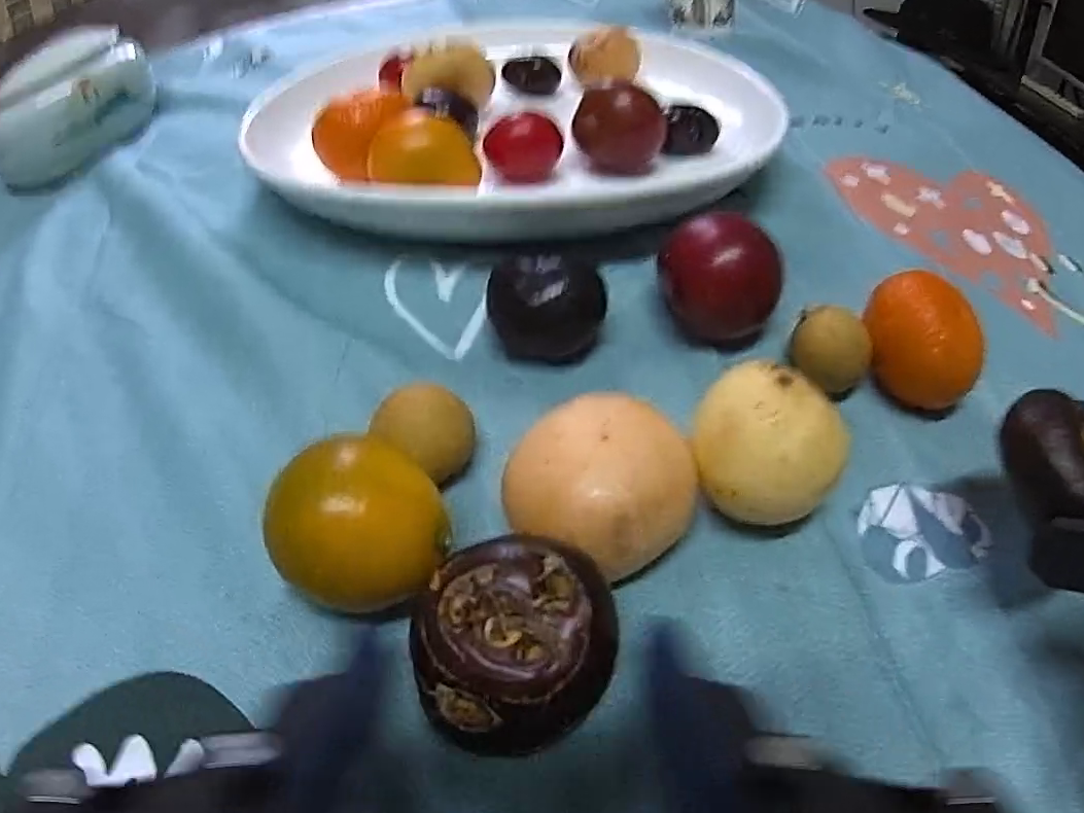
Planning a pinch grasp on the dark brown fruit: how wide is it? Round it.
4 cm.
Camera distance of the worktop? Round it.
19 cm.
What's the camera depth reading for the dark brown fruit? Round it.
11 cm.
